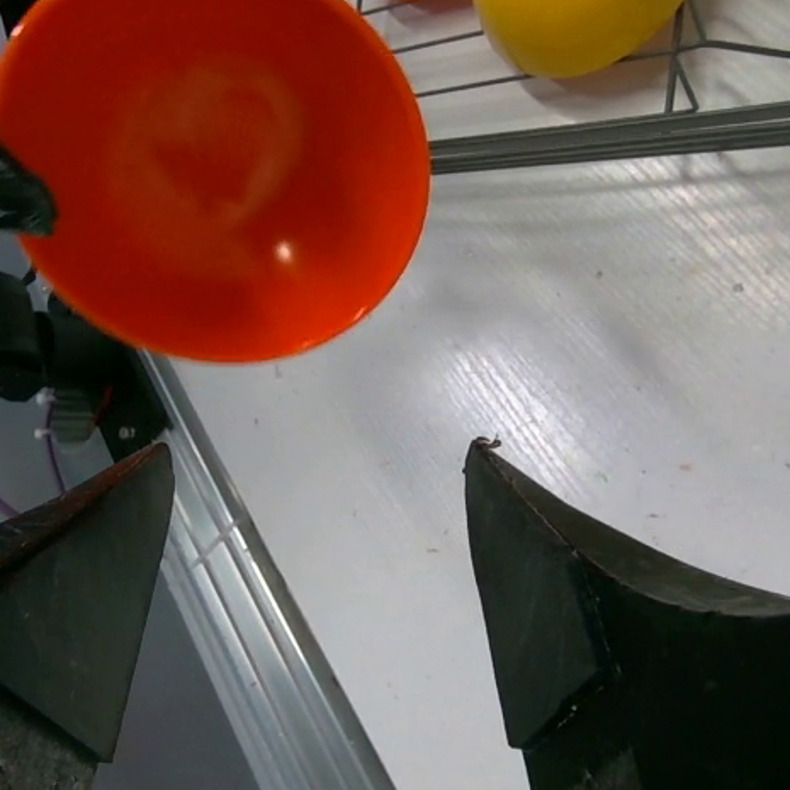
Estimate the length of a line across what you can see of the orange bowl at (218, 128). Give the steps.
Physical size ~ 10.0 cm
Edge pixels: (31, 168), (428, 168)
Size in the image = 428 - 31 = 397 px
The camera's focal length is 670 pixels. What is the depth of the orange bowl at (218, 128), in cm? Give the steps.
Depth = focal length * physical size / size in the image = 670 * 10.0 / 397 = 16.9 cm
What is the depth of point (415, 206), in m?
0.169
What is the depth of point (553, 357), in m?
0.355
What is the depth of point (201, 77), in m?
0.173
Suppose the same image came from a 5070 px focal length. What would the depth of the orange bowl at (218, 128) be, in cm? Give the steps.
Depth = focal length * physical size / size in the image = 5070 * 10.0 / 397 = 127.7 cm
